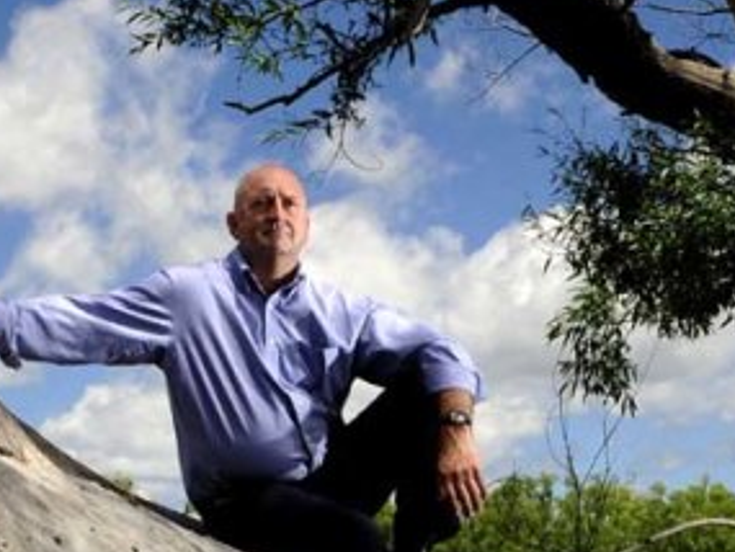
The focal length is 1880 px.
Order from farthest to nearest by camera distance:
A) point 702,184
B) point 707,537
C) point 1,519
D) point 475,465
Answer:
point 707,537
point 702,184
point 475,465
point 1,519

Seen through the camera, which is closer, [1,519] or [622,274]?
[1,519]

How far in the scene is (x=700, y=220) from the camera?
9732 millimetres

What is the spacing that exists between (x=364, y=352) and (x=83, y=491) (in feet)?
3.42

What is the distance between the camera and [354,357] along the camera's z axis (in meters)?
4.88

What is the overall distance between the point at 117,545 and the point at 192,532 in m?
0.47

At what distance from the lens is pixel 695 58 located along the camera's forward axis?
34.8 ft

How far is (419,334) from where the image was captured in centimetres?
486

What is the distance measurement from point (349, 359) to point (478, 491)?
514mm

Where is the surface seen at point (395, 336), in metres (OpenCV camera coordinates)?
(0.07, 0.16, 4.87)

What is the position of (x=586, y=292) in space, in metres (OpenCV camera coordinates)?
(1.28, 0.10, 11.01)

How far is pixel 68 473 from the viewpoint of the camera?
444 cm

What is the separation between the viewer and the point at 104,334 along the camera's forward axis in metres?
4.75

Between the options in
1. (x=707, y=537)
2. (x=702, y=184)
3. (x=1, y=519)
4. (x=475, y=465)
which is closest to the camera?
(x=1, y=519)

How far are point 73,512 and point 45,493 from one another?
9cm

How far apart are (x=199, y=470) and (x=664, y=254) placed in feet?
18.5

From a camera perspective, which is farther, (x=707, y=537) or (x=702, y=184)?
(x=707, y=537)

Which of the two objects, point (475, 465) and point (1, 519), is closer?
point (1, 519)

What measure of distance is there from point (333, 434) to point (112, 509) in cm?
96

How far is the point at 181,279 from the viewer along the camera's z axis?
4.82 m

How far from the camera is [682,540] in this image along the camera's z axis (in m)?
18.3

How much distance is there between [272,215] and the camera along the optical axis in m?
4.87

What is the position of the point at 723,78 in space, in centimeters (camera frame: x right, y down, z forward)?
(193, -107, 1021)
